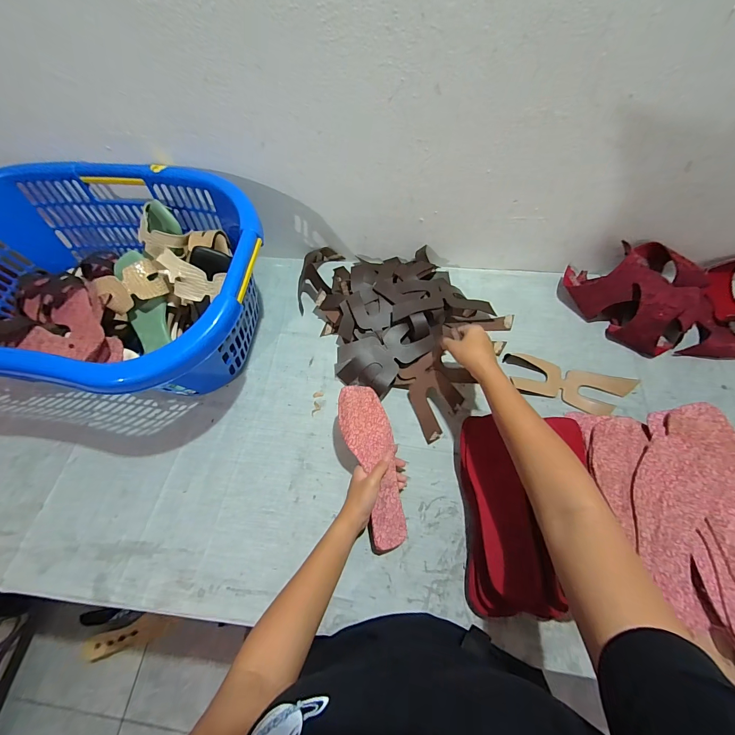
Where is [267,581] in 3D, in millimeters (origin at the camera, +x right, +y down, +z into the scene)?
(-146, 311, 495)

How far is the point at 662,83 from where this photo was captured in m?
0.424

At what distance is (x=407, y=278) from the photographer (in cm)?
66.8

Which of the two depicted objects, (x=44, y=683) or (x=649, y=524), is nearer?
(x=649, y=524)

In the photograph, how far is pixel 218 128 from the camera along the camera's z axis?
1.814 ft

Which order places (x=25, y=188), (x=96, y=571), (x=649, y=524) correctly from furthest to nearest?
(x=25, y=188), (x=96, y=571), (x=649, y=524)

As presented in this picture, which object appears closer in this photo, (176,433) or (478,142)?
(478,142)

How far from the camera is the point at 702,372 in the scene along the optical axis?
608 mm

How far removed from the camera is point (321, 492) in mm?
551

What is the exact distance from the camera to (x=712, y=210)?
57.6cm

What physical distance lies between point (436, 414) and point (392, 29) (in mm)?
533

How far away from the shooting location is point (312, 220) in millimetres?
685

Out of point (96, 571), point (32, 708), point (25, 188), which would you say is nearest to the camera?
point (96, 571)

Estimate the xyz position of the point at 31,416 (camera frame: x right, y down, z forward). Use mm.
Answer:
(-626, 91, 633)

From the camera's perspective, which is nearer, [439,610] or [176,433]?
[439,610]

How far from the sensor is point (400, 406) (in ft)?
2.018

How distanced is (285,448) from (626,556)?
473 mm

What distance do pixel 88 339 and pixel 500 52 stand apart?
0.735 metres

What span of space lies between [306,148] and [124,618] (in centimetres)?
144.9

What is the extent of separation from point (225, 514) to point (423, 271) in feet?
1.829

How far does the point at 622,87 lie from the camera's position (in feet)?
1.421

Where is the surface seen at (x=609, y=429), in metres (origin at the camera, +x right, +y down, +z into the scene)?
(0.367, 0.094, 0.517)

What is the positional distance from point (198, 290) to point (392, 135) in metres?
0.388
